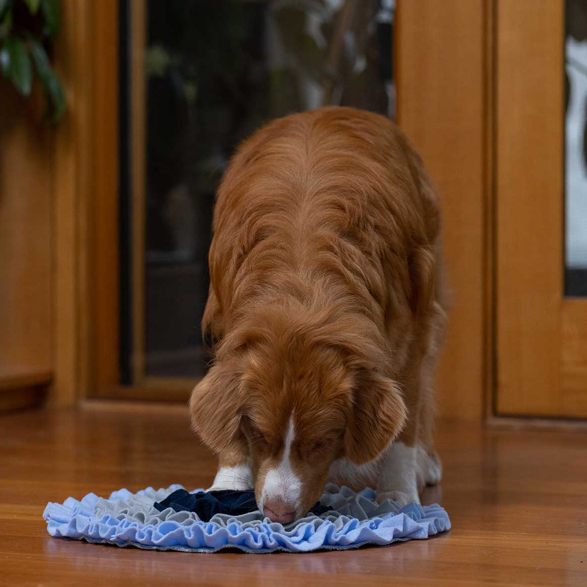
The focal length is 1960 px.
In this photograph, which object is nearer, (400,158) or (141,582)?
(141,582)

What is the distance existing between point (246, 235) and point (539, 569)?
101 centimetres

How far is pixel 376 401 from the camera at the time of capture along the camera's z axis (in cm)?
360

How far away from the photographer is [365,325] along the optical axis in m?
3.67

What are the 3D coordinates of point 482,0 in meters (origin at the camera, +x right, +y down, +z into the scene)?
(0.63, -0.98, 6.53)

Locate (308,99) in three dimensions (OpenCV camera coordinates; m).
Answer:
(0.06, -0.74, 7.50)

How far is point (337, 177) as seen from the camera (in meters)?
4.00

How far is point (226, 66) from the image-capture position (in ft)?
26.5

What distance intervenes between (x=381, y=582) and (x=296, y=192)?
3.51ft

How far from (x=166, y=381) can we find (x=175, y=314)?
0.40m

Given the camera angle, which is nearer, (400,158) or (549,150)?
(400,158)

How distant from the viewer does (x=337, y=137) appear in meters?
4.27

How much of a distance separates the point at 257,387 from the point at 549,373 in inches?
121

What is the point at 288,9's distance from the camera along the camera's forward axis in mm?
7518

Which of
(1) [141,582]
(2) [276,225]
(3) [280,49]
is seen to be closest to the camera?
(1) [141,582]

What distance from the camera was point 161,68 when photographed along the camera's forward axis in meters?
7.93

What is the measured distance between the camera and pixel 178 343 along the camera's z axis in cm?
815

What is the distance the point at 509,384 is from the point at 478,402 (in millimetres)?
128

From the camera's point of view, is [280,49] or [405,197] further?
[280,49]

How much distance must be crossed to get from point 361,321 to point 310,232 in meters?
0.24

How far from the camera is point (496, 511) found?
4183 millimetres

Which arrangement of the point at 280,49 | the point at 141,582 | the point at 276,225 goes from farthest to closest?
the point at 280,49
the point at 276,225
the point at 141,582

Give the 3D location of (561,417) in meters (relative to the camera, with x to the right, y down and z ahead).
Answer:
(0.88, 0.41, 6.46)
